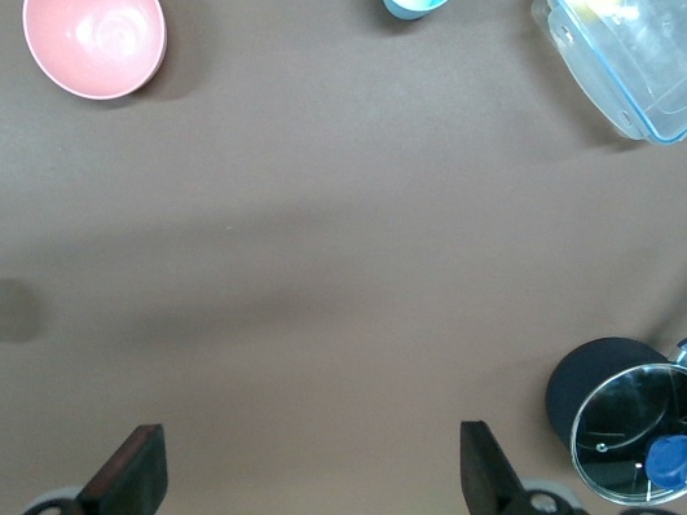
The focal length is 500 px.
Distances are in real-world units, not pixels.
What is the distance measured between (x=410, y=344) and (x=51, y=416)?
0.452 meters

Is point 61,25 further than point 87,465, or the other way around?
point 87,465

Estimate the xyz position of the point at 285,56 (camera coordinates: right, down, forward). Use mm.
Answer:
(-62, -214, 526)

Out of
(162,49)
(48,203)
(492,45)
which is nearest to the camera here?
(162,49)

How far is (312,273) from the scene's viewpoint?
580mm

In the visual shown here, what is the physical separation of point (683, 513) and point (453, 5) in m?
0.699

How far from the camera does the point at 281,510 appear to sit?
65.4 centimetres

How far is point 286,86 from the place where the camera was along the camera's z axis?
0.533 meters

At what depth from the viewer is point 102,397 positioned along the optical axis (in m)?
0.617

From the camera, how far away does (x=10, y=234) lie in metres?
0.570

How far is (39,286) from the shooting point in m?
0.584

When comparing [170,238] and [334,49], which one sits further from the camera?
[170,238]

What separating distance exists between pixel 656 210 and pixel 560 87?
0.594ft

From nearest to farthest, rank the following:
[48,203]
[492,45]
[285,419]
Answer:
[492,45] → [48,203] → [285,419]

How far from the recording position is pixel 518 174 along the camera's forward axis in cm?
55.4

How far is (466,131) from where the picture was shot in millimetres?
543

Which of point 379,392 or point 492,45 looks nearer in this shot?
point 492,45

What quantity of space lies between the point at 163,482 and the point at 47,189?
1.688 feet

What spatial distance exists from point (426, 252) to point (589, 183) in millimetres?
199

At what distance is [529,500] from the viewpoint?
10.6 cm

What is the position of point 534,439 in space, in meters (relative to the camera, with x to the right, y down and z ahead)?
(0.242, 0.229, 0.631)

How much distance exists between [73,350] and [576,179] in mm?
620

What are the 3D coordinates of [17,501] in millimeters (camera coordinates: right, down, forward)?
(-417, 312, 647)
